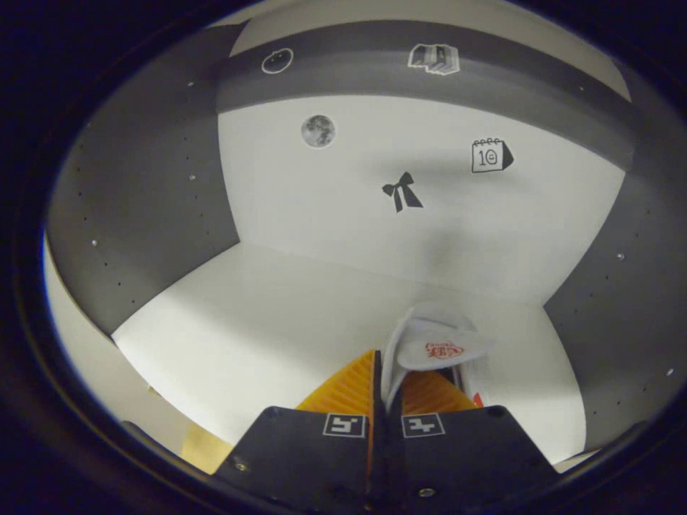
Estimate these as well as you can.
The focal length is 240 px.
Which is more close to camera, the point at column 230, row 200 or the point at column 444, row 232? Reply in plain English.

The point at column 444, row 232 is nearer the lens.

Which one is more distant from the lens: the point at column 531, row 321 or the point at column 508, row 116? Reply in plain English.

The point at column 531, row 321.

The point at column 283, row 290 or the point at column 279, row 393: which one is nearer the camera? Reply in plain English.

Pretty sure it's the point at column 279, row 393.

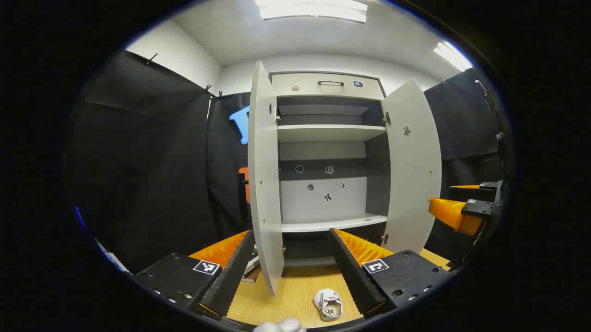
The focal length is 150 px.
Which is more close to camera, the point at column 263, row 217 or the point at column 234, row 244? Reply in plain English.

The point at column 234, row 244 is nearer the lens.

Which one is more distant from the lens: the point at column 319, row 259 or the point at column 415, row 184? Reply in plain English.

The point at column 319, row 259.

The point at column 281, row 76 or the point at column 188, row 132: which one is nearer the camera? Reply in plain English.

Pretty sure it's the point at column 281, row 76.

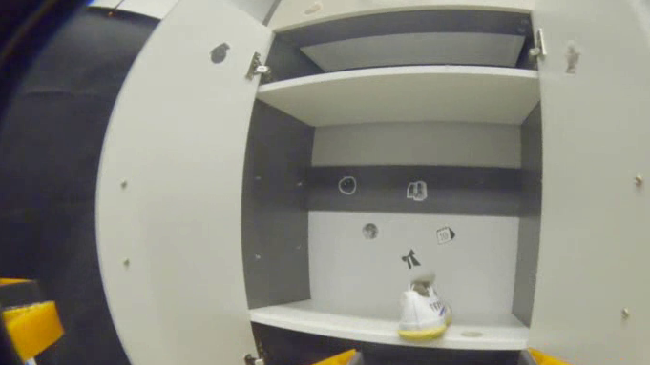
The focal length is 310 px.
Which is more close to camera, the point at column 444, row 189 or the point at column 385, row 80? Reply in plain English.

The point at column 385, row 80 is nearer the lens.

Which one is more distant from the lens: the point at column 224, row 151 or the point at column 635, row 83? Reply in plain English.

The point at column 224, row 151.

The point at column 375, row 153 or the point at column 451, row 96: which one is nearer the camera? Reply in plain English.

Pretty sure it's the point at column 451, row 96.

